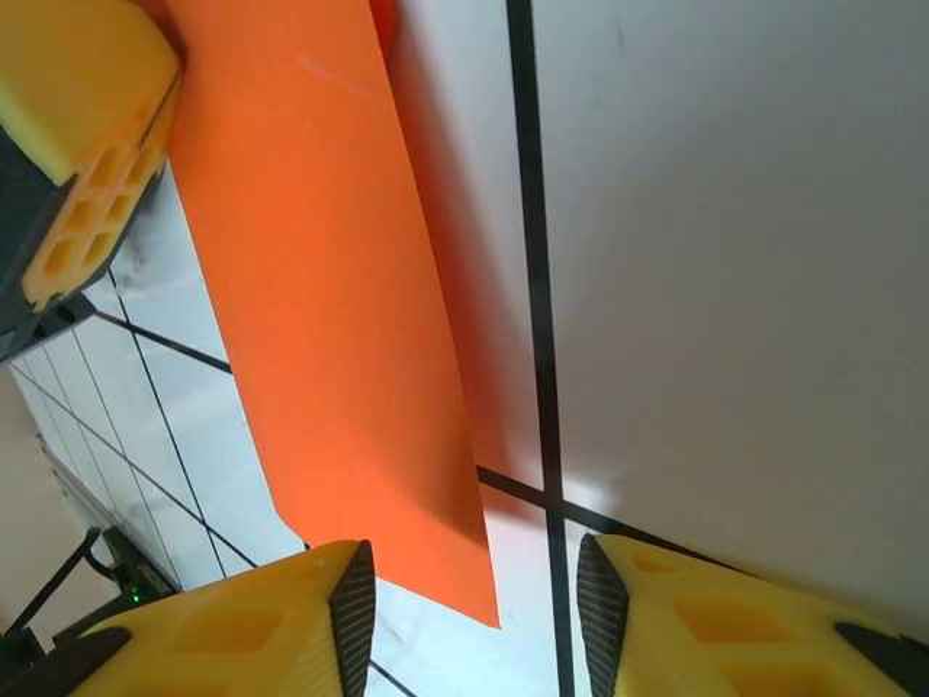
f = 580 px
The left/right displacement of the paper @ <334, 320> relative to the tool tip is 1.2 inches left.
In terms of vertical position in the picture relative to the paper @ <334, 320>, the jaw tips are further down.
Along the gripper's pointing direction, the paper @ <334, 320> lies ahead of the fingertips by 1.7 inches.
